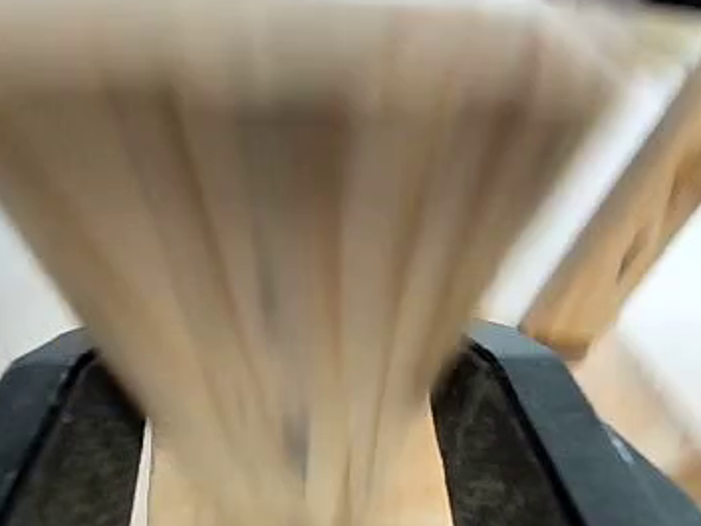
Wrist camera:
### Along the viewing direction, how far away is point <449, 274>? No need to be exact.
Roughly 0.07 m.

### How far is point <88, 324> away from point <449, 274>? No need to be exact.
Roughly 0.04 m.

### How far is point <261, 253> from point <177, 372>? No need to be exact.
Roughly 0.02 m.

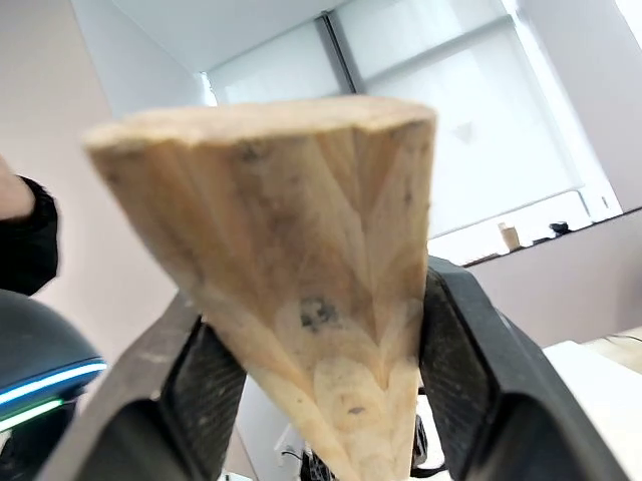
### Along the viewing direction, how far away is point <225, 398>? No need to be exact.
Roughly 0.06 m.

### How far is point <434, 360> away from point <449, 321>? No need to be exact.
Roughly 0.01 m.

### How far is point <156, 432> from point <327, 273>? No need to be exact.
Roughly 0.04 m.

